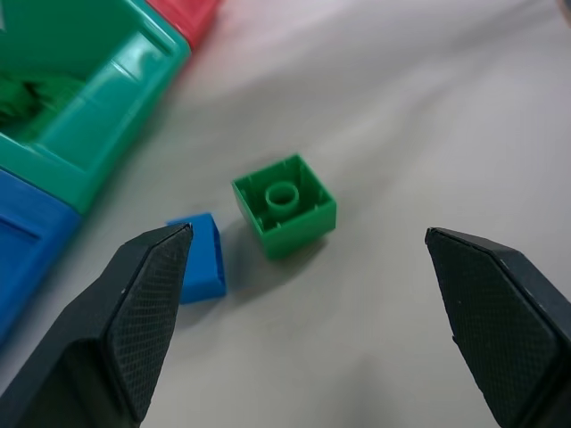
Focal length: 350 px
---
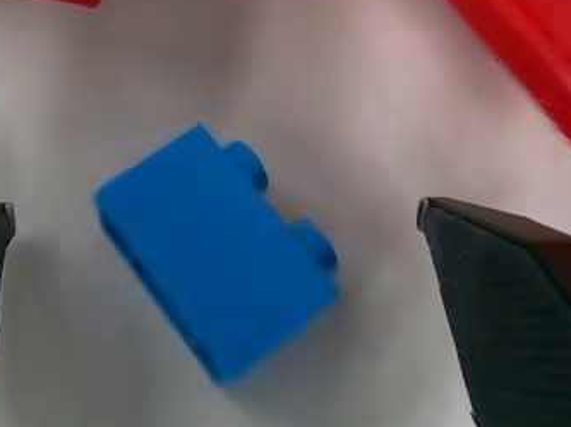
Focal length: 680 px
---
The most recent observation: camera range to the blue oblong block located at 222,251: 9.3 cm
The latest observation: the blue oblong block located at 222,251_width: 2.1 cm
